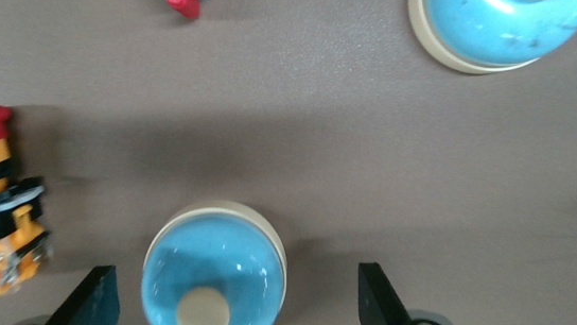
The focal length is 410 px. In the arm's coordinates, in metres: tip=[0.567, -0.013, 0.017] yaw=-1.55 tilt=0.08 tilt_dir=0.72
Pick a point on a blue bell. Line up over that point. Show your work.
Blue bell: pixel (214, 294)
Spot straight below the gripper: (237, 272)
Gap right in the image ≈ -0.007 m
Gap up in the image ≈ -0.004 m
Image right, in the arm's axes = (cos(yaw), sin(yaw)) = (cos(-1.55), sin(-1.55)) = (0.021, -1.000)
Image up, in the arm's axes = (-sin(yaw), cos(yaw)) = (1.000, 0.021)
Move = gap right · image right + gap up · image up = -0.007 · (0.021, -1.000) + (-0.004) · (1.000, 0.021) = (-0.004, 0.007) m
Target = tip + move = (0.567, -0.013) + (-0.004, 0.007) = (0.563, -0.006) m
Distance to move = √((-0.004)² + 0.007²) = 0.008 m
Lined up before moving (within 0.02 m)? 0.008 < 0.02, so yes
